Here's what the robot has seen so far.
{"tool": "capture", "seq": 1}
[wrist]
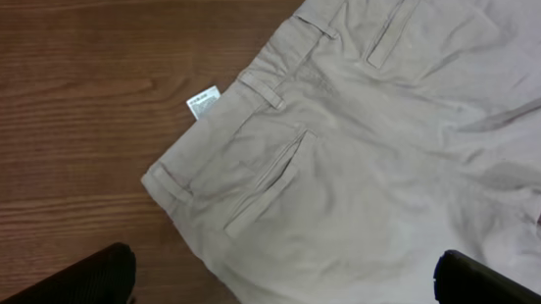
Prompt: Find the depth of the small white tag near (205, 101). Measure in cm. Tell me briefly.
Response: The depth is 35.9 cm.

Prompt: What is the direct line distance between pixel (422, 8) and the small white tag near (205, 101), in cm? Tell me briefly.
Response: Around 29.3 cm.

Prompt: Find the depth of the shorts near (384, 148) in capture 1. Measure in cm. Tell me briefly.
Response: The camera is 36.8 cm from the shorts near (384, 148) in capture 1.

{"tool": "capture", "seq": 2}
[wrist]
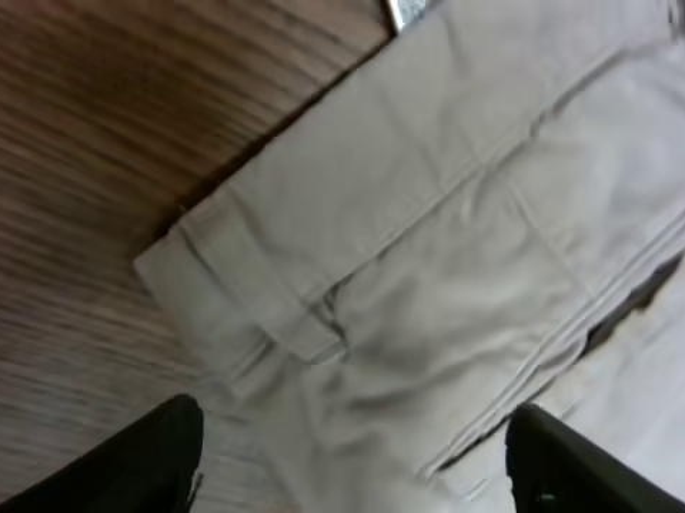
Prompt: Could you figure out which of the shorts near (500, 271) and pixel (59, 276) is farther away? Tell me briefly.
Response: That would be the shorts near (500, 271).

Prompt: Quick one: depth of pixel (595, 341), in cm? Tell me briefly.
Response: Roughly 15.8 cm from the viewpoint.

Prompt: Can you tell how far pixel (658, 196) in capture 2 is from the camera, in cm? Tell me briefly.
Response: 15.1 cm.

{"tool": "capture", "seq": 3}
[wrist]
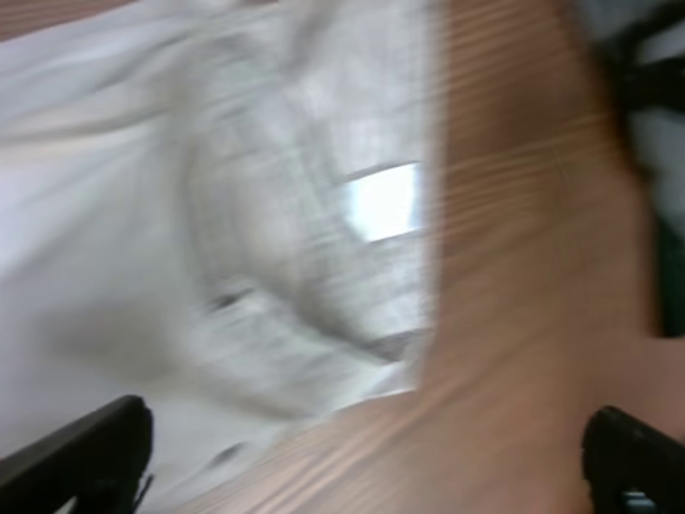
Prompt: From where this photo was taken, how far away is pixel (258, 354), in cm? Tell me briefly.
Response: The camera is 31.9 cm from pixel (258, 354).

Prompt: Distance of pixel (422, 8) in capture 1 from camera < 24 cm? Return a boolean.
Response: false

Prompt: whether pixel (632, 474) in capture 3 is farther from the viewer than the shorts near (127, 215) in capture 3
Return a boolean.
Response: false

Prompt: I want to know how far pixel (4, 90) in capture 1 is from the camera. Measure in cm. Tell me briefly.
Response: I'd estimate 34.8 cm.

